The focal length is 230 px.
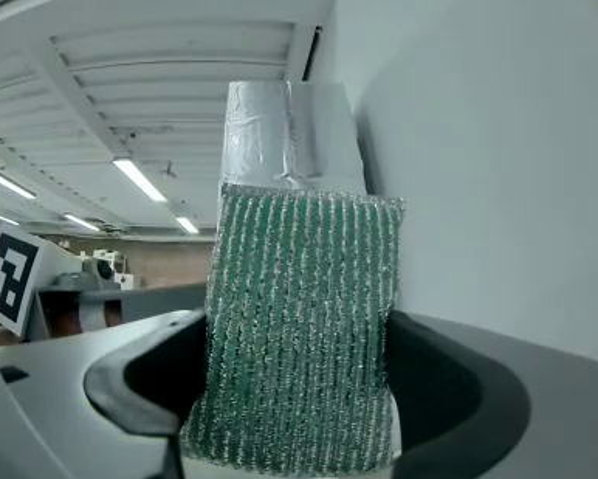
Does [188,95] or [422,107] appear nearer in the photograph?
[422,107]

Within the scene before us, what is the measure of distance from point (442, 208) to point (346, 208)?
1.292 feet

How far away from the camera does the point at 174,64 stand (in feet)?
4.102

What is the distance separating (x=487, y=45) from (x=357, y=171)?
0.383 metres

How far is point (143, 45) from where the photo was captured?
3.432ft

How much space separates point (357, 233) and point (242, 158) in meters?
0.496

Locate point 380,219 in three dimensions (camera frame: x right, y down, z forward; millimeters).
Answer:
(34, -8, 95)

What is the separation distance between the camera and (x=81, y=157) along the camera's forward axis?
204.2 centimetres

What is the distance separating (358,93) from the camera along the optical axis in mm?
678

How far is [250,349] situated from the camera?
80 mm

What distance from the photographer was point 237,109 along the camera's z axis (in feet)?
1.796

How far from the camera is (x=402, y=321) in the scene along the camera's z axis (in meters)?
0.078

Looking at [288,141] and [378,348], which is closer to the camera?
[378,348]

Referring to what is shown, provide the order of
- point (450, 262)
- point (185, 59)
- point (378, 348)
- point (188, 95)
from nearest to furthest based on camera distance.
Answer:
point (378, 348) < point (450, 262) < point (185, 59) < point (188, 95)

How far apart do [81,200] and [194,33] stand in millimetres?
3781

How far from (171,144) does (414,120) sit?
2512 mm

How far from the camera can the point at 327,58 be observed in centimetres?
92.7

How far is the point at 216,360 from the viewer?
79 mm

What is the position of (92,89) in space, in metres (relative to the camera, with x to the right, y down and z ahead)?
(-1.714, -1.154, 1.272)

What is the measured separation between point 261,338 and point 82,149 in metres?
3.176

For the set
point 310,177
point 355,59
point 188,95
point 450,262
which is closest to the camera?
point 450,262

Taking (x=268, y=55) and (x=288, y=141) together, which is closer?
(x=288, y=141)

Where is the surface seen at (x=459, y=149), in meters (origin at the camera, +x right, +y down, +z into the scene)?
(0.281, -0.146, 0.340)
